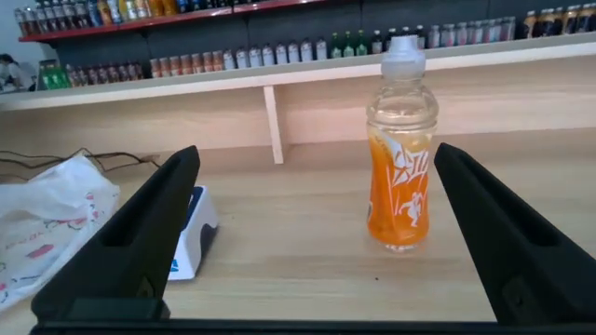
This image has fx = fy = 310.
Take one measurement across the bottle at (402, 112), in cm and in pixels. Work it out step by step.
Physical span ≈ 22.1 cm
Edges: (402, 36), (402, 250)
Span in pixels = 250 - 36 = 214 px
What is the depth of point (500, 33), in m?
1.652
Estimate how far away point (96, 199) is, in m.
0.454
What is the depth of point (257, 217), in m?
0.431
